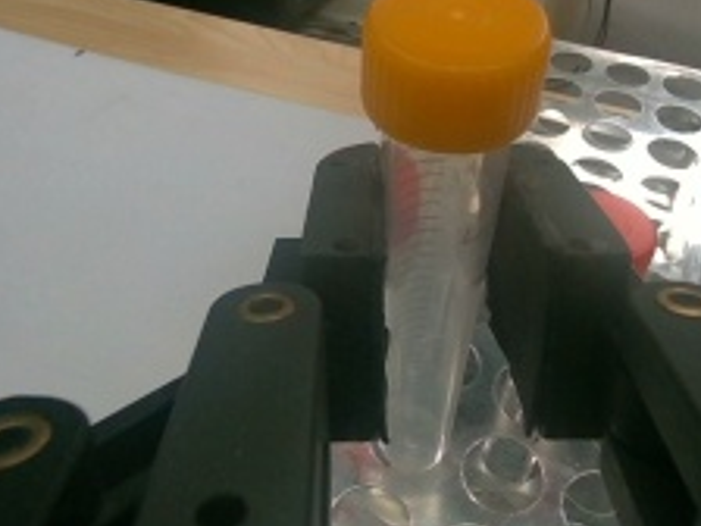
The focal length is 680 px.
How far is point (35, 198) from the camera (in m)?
0.326
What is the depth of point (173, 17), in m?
0.498
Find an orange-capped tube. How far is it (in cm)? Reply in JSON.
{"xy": [455, 23], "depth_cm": 6.6}
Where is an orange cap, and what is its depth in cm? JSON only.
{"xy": [455, 64], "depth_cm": 6.2}
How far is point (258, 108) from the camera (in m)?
0.385
